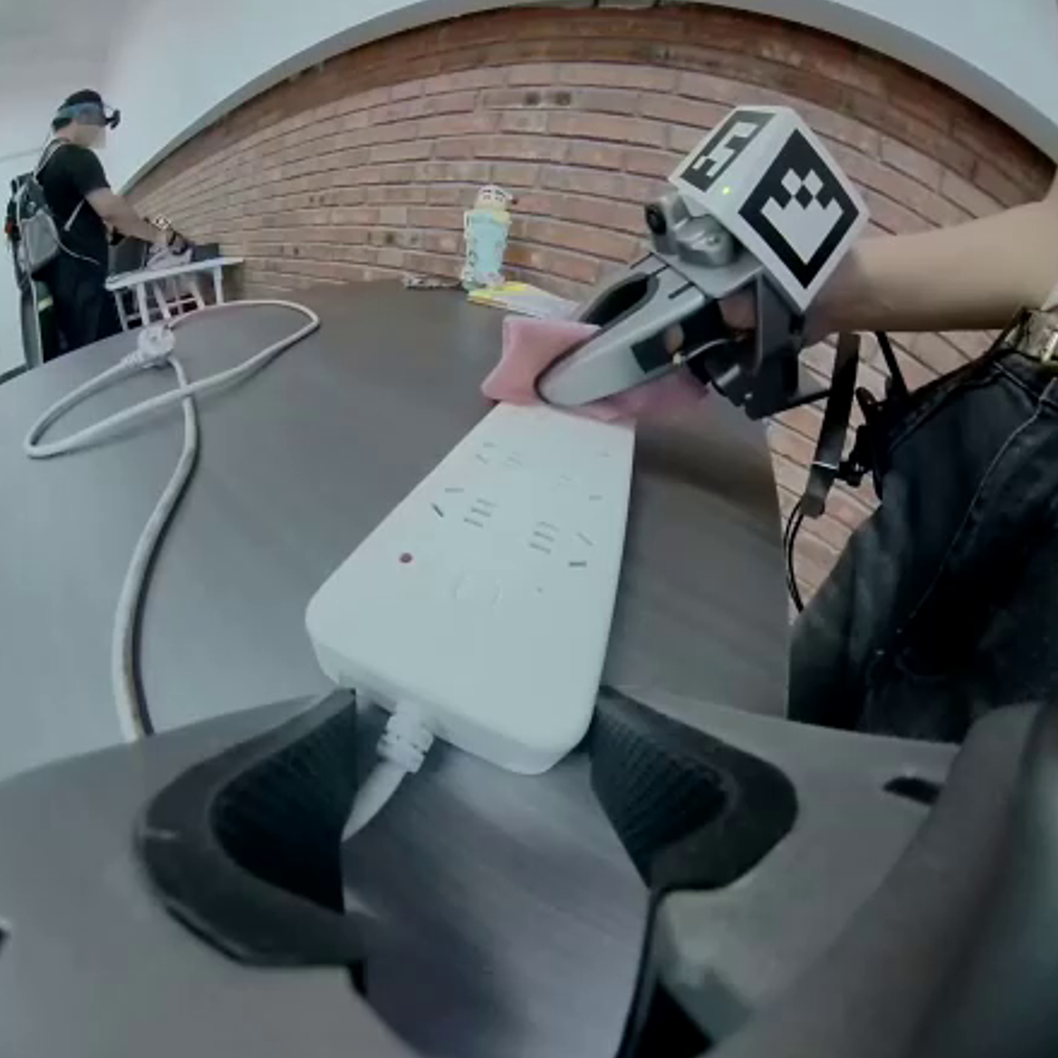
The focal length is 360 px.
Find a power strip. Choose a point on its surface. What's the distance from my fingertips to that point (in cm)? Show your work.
Where the fingertips would meet: at (501, 685), depth ≈ 11.0 cm
Power strip: at (486, 568), depth ≈ 11.6 cm
Ahead = object depth - fingertip depth = 11.6 - 11.0 = 0.6 cm
Right of the fingertips ≈ -0.5 cm
Down from the fingertips ≈ -3.7 cm
Distance = sqrt(ahead^2 + right^2 + down^2) = sqrt(0.6^2 + (-0.5)^2 + (-3.7)^2) = 3.8 cm
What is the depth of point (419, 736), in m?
0.09
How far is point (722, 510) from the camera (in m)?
0.21
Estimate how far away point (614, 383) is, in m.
0.19
